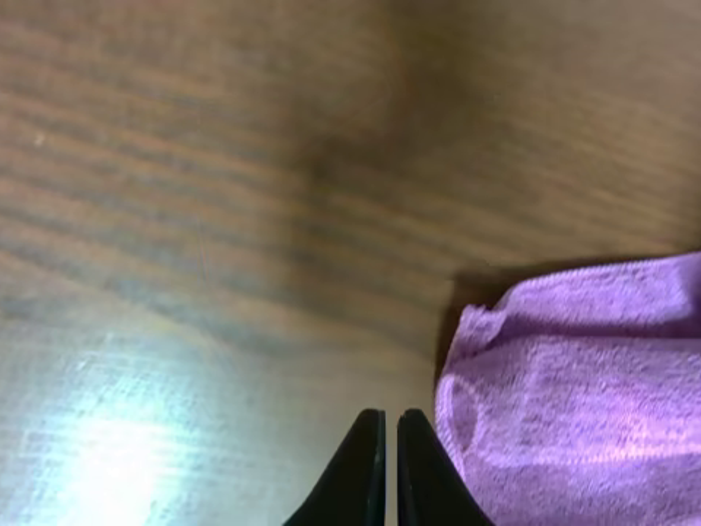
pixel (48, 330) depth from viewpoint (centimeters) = 16
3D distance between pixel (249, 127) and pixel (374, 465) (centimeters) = 13
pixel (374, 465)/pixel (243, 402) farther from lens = pixel (243, 402)
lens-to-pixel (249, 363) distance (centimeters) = 18
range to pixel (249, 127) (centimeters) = 17
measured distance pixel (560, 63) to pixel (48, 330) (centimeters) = 22
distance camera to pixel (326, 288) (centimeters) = 18
